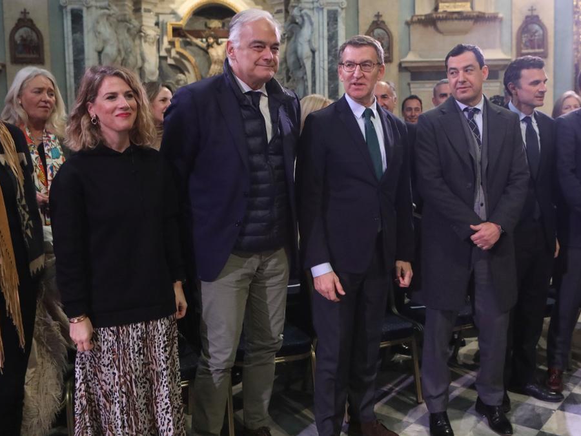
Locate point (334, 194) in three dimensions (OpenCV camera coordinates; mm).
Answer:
(169, -92, 2342)

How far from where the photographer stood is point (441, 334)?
2.58 m

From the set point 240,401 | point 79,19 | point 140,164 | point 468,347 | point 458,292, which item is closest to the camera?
point 140,164

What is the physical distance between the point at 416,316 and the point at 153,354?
1.52 meters

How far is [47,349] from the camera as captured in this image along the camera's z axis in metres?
2.27

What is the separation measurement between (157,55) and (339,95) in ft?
9.93

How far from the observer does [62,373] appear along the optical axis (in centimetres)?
234

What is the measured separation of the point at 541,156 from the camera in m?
2.84

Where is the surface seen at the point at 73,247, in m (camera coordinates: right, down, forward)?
(-0.68, 0.09, 1.92)

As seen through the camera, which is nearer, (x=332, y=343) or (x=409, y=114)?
(x=332, y=343)

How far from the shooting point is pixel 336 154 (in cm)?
231

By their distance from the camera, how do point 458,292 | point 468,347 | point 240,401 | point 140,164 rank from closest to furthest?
point 140,164 → point 458,292 → point 240,401 → point 468,347

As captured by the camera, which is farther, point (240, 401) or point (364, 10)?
point (364, 10)

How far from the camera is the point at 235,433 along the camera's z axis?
2648 mm

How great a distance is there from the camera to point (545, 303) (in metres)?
2.95

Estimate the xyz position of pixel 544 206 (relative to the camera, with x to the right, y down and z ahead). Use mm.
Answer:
(1199, -55, 2830)

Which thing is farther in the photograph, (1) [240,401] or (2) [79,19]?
(2) [79,19]

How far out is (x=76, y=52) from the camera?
7695 mm

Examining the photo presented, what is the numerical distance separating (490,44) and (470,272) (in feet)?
21.3

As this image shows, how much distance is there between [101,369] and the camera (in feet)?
6.64

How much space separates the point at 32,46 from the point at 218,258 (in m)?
6.68

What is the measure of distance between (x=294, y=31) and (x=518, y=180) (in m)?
6.31

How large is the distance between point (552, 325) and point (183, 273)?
1984 mm
